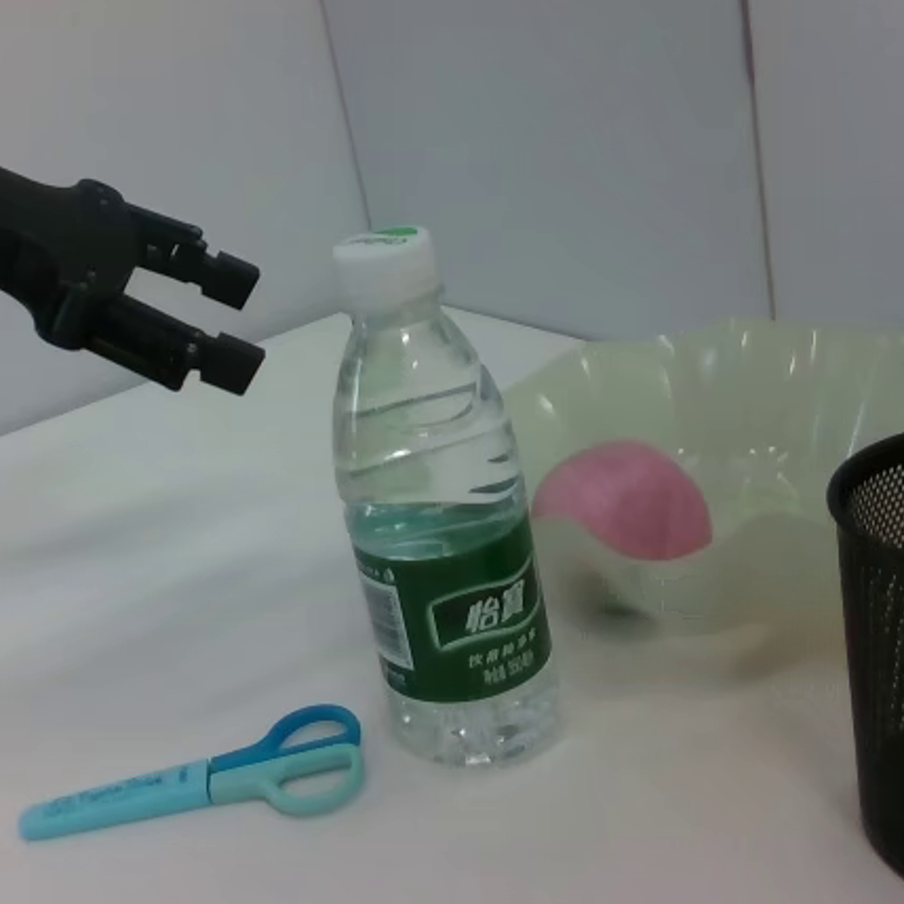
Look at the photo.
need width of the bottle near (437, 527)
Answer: Roughly 58 millimeters.
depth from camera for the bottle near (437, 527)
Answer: Roughly 392 millimeters.
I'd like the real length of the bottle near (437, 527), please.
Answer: Roughly 177 millimeters.
